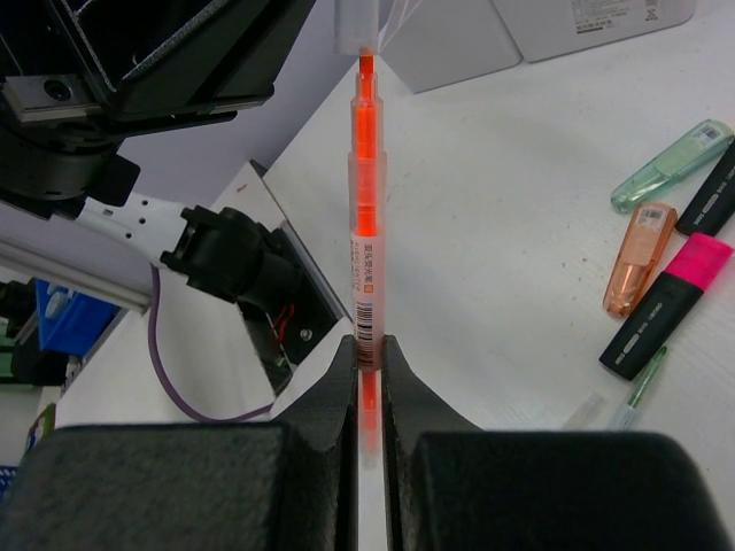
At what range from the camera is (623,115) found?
369mm

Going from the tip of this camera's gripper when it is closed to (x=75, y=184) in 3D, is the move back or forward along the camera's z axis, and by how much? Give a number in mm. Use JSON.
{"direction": "forward", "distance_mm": 56}

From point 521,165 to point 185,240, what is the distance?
32.2 cm

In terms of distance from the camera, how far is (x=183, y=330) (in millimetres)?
668

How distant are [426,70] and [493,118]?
0.106 meters

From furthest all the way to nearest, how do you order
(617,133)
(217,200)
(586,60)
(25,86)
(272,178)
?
(217,200) → (272,178) → (586,60) → (617,133) → (25,86)

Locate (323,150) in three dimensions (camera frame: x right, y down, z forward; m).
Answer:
(-0.074, -0.183, 0.628)

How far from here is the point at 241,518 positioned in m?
0.031

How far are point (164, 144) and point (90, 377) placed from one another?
45.1cm

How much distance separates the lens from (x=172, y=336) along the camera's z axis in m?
0.680

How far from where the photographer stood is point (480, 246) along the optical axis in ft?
1.337

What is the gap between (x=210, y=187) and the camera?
732mm

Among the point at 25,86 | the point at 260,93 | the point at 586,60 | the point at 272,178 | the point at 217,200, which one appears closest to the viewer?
the point at 25,86

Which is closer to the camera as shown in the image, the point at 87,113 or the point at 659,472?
the point at 659,472

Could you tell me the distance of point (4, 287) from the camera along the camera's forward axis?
124.1 cm

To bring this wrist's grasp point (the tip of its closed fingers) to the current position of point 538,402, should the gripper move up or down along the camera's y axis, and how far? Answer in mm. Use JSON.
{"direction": "down", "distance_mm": 69}

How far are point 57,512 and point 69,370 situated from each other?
1.978 meters

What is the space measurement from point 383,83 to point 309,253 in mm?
250

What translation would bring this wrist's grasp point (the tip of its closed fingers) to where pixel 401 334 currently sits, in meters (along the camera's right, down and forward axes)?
(0.025, 0.031, 0.275)

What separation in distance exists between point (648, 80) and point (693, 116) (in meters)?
0.055

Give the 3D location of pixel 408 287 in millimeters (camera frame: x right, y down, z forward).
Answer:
(31, 5, 441)

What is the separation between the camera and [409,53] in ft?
1.589

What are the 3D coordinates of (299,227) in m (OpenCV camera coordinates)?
(-0.102, -0.072, 0.594)

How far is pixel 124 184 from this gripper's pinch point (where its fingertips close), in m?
0.177

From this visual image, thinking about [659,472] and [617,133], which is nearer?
[659,472]

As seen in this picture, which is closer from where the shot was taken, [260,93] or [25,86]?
[25,86]

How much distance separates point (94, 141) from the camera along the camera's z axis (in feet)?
0.587
